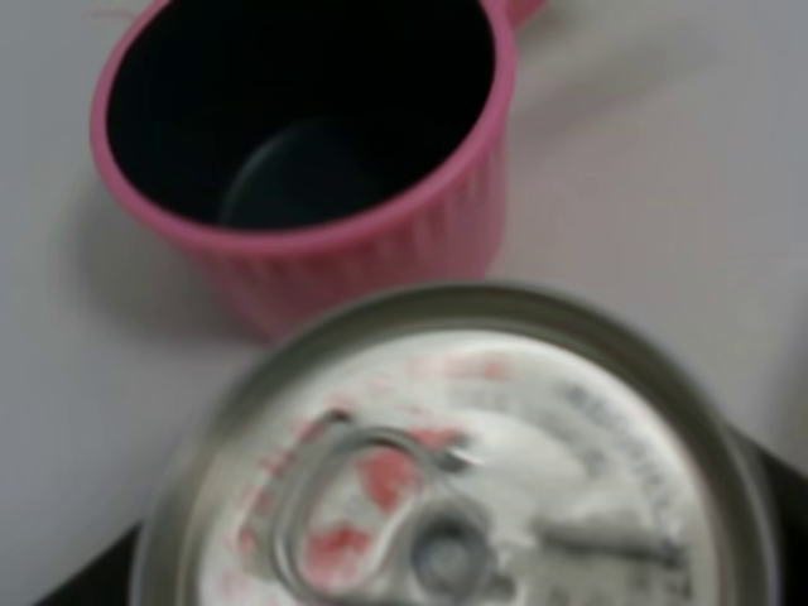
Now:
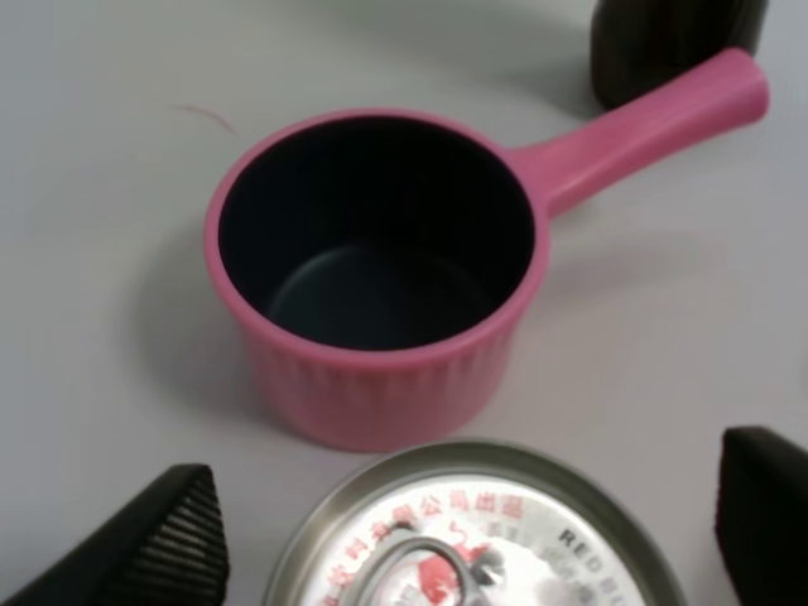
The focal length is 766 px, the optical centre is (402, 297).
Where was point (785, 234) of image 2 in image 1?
out of view
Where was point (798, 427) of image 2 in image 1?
out of view
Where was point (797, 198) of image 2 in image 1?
out of view
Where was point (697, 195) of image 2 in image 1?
out of view
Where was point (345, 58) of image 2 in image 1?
out of view
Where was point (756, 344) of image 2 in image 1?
out of view
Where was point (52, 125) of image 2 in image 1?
out of view
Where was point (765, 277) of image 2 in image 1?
out of view
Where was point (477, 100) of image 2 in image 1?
out of view
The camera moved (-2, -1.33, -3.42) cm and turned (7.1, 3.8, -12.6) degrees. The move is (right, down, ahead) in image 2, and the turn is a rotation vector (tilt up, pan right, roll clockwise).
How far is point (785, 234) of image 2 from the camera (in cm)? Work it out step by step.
In image 1: out of view, so can't triangulate
Estimated depth: about 30.9 cm
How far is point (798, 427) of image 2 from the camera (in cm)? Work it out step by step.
In image 1: out of view, so can't triangulate
Estimated depth: about 25.3 cm
